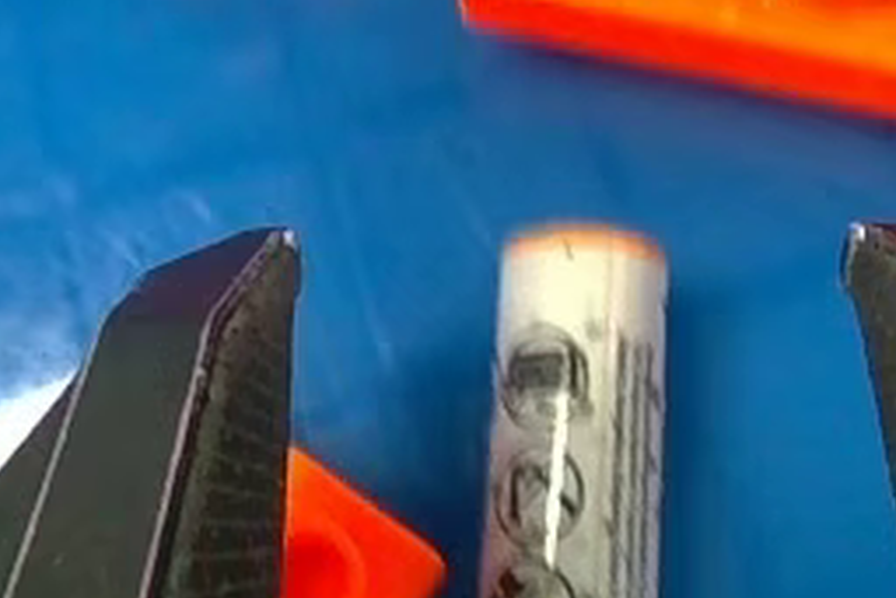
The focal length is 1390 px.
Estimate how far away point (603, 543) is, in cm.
11.1
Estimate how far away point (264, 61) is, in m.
0.14
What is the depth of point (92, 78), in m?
0.14
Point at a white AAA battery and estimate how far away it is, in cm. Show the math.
Pixel: (568, 561)
Opposite edges: (485, 550), (656, 557)
Size in the image = √((656 - 485)² + (557 - 550)²) = 171 px
True size ≈ 1.4 cm
Distance = focal length · true size / size in the image = 1390 · 1.4 / 171 = 11.4 cm
